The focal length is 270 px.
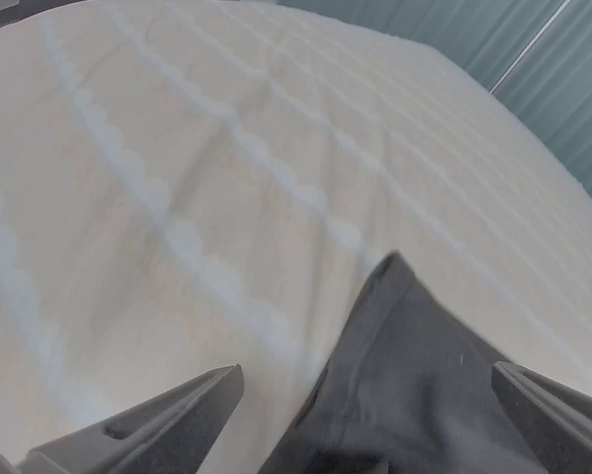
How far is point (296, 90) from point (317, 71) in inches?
3.08

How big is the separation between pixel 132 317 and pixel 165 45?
10.42 inches

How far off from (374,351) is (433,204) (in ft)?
0.504

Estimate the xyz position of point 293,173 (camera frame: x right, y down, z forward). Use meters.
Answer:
(-0.002, -0.043, 0.184)

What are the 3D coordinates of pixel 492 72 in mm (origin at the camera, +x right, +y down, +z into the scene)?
(948, -871, 1011)

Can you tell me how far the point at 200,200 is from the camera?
0.150 metres

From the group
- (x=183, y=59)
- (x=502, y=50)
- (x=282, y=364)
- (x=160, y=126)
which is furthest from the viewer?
(x=502, y=50)

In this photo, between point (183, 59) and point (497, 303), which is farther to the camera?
point (183, 59)

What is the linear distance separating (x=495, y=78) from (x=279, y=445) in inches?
64.15

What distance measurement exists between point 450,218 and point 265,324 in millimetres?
187

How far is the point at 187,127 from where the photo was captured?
7.06 inches

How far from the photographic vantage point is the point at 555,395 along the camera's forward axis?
47 mm

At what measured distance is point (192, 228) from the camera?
0.460 feet

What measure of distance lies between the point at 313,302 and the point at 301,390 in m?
0.043

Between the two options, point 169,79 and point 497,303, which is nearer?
point 497,303

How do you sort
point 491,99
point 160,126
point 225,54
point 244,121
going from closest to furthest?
point 160,126 < point 244,121 < point 225,54 < point 491,99

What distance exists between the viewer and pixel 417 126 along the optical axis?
305 millimetres

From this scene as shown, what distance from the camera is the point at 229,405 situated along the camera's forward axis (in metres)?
0.091

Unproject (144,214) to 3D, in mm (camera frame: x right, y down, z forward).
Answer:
(-77, -11, 135)

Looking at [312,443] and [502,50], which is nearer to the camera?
[312,443]

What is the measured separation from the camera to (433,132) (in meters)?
0.315

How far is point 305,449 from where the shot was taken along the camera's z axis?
0.299 ft

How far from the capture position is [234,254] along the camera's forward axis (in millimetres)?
139
